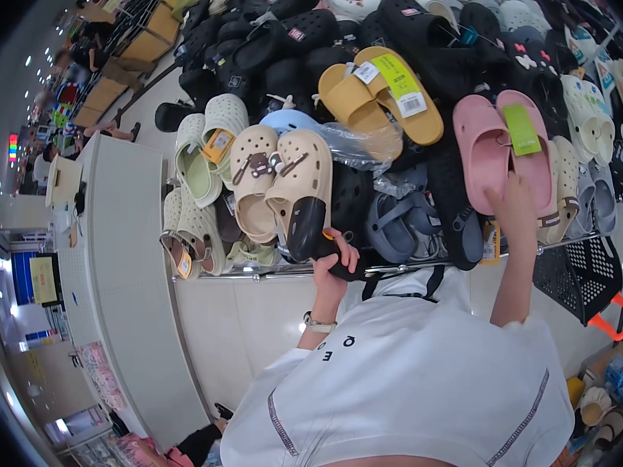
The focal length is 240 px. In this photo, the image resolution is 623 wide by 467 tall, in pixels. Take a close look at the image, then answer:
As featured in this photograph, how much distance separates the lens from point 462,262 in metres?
0.43

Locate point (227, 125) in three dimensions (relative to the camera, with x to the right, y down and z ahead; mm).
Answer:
(-202, -259, 508)

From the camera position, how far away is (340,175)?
0.48 meters

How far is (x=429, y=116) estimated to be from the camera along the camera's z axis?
38.3 cm

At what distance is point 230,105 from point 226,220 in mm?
316

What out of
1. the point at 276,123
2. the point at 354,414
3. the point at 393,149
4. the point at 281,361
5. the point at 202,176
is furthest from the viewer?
the point at 202,176

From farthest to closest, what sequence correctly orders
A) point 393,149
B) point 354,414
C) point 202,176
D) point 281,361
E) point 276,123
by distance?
point 202,176 → point 276,123 → point 393,149 → point 281,361 → point 354,414

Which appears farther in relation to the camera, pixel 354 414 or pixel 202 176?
pixel 202 176

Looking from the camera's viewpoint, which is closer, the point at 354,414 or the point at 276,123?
the point at 354,414

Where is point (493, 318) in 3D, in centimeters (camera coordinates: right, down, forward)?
(28.3, 13.3, 27.5)

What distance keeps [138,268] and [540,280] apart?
8.974 ft

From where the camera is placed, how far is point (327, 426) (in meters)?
0.15

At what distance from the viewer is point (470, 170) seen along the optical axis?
34.8 centimetres

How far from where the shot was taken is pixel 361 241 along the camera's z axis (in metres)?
0.55

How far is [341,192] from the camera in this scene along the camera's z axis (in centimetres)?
48.5

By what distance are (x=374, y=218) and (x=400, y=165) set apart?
0.14 m

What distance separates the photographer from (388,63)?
1.144 ft

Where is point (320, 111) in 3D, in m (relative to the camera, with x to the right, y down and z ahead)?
(0.022, -0.304, 0.544)

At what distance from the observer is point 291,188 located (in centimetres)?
40.9

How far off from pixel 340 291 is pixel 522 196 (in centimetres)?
32.6

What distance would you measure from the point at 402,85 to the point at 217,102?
460 mm

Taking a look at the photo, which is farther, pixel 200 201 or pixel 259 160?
pixel 200 201

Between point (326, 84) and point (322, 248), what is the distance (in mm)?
344
